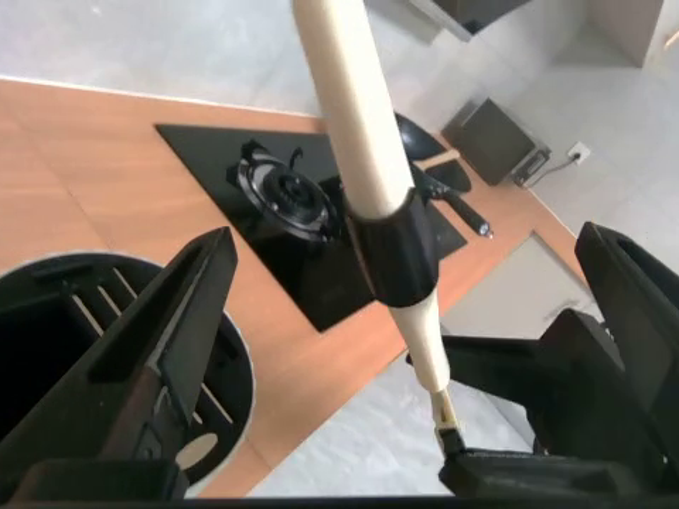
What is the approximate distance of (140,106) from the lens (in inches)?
29.04

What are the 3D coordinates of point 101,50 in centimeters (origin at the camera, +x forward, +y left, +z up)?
(68.2, 34.0, 29.3)

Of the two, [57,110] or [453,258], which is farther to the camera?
[453,258]

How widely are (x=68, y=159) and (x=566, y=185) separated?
1.91 metres

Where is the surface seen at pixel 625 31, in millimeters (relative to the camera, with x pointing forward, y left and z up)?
(1509, -990, 772)

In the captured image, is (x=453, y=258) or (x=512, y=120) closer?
(x=453, y=258)

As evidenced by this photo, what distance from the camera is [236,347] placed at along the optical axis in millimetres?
282

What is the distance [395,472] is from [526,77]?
5.358 feet

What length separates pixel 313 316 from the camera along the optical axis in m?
0.66

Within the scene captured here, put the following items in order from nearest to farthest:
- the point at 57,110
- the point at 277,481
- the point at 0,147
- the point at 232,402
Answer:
the point at 232,402
the point at 0,147
the point at 57,110
the point at 277,481

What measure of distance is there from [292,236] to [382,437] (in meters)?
1.12

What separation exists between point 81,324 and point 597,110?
6.871 ft

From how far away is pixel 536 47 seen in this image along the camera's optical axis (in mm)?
1664

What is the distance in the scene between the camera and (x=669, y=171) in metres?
1.73

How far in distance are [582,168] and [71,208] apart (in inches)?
76.43

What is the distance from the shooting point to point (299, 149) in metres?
0.97

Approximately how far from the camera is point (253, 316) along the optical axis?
583 mm

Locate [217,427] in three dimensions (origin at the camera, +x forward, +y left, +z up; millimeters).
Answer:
(235, 61, -88)

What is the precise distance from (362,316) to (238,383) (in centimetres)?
48.4

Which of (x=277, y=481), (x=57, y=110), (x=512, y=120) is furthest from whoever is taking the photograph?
(x=512, y=120)

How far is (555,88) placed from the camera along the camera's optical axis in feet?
6.22

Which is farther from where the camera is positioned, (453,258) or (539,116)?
(539,116)

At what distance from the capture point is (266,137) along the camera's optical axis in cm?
92.4
